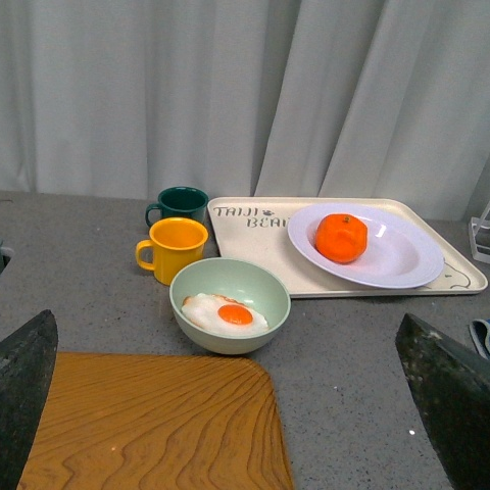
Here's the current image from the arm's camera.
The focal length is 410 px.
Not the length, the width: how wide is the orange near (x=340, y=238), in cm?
Best guess: 7.2 cm.

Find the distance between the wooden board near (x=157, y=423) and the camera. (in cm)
Maybe 36.8 cm.

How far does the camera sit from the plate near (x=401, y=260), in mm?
Looks like 628 mm.

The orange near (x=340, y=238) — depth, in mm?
It's about 583 mm away.

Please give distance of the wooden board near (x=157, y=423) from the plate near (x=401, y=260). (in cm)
My estimate is 46.6 cm.

